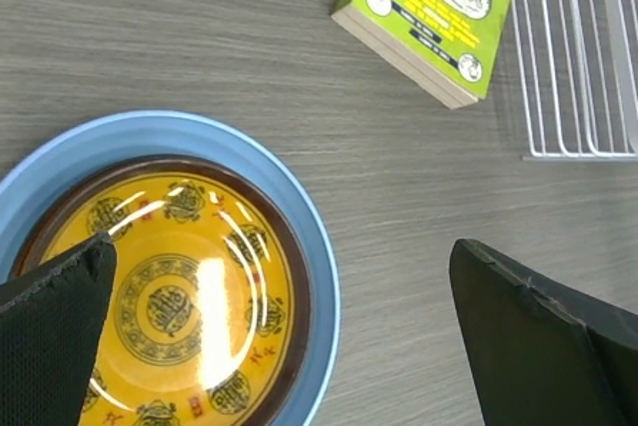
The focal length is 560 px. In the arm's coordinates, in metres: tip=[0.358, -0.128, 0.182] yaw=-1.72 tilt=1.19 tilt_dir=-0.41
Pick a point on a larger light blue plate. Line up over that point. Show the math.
Larger light blue plate: at (119, 137)
Going straight down, the gripper lands at: (113, 278)
Gap right in the image ~ -0.009 m
Gap up in the image ~ 0.066 m
Image right, in the arm's axes = (cos(yaw), sin(yaw)) = (cos(-1.72), sin(-1.72)) = (-0.149, -0.989)
Image up, in the arm's axes = (-sin(yaw), cos(yaw)) = (0.989, -0.149)
Move = gap right * image right + gap up * image up = -0.009 * (-0.149, -0.989) + 0.066 * (0.989, -0.149) = (0.067, -0.001) m
New position = tip + move = (0.358, -0.128) + (0.067, -0.001) = (0.425, -0.129) m
Distance to move = sqrt(0.067**2 + (-0.001)**2) = 0.067 m
Lined up before moving (within 0.02 m)? 0.067 >= 0.02, so no
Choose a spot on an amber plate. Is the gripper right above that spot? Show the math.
Amber plate: at (204, 338)
Going straight down, the gripper lands at: (113, 278)
Gap right in the image ~ 0.044 m
Gap up in the image ~ -0.030 m
Image right, in the arm's axes = (cos(yaw), sin(yaw)) = (cos(-1.72), sin(-1.72)) = (-0.149, -0.989)
Image up, in the arm's axes = (-sin(yaw), cos(yaw)) = (0.989, -0.149)
Move = gap right * image right + gap up * image up = 0.044 * (-0.149, -0.989) + (-0.030) * (0.989, -0.149) = (-0.036, -0.039) m
New position = tip + move = (0.358, -0.128) + (-0.036, -0.039) = (0.322, -0.167) m
Distance to move = sqrt((-0.036)**2 + (-0.039)**2) = 0.053 m
Lined up (within 0.02 m)? 0.053 >= 0.02, so no
